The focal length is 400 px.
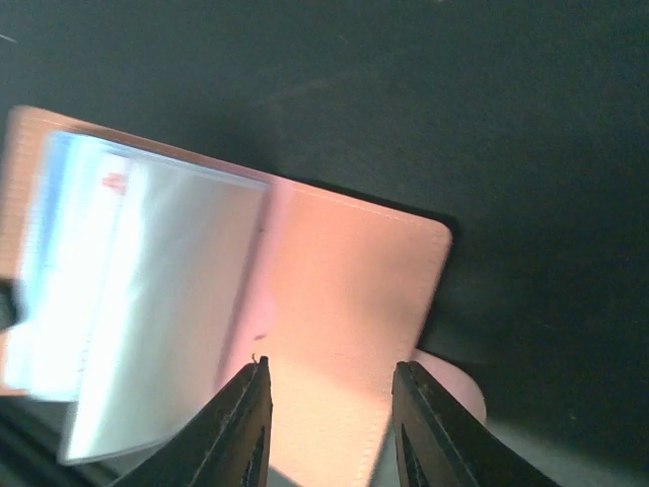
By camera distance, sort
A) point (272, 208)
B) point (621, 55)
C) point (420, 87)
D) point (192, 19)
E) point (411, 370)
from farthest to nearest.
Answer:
1. point (192, 19)
2. point (272, 208)
3. point (420, 87)
4. point (621, 55)
5. point (411, 370)

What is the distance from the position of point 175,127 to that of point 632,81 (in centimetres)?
16.9

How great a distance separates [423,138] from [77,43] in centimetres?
20.2

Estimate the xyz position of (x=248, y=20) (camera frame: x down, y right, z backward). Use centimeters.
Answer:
(-9.3, -3.0, -16.4)

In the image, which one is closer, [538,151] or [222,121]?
[538,151]

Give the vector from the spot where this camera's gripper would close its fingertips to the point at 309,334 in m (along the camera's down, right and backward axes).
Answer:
(0.000, -0.007, -0.053)

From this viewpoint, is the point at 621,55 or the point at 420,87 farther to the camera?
the point at 420,87

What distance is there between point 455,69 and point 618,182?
5.8cm

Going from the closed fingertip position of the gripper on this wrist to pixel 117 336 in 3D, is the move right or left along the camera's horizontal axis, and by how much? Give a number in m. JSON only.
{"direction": "left", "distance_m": 0.063}

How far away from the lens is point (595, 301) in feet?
0.361

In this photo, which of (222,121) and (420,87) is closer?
(420,87)

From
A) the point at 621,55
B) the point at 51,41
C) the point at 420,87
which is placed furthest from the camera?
the point at 51,41

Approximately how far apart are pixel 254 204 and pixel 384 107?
58 mm

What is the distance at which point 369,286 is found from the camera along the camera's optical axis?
0.450 ft

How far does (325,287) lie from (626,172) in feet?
0.320

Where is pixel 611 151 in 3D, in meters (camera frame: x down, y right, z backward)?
(-0.026, 0.081, -0.109)

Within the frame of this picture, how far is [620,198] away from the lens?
0.108 meters

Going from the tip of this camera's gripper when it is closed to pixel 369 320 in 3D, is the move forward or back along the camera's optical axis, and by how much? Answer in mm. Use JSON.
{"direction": "forward", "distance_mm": 41}

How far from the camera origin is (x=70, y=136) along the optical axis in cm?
12.8

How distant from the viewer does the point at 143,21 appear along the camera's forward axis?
0.193m

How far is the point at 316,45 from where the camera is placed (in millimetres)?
150

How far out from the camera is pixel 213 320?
0.477 ft

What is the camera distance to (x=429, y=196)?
0.131 meters

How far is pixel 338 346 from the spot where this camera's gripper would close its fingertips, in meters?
0.048

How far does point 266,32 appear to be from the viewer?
6.32 inches

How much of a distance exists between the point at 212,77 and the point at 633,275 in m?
0.169

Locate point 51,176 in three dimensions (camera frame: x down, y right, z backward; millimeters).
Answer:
(-22, -88, -128)
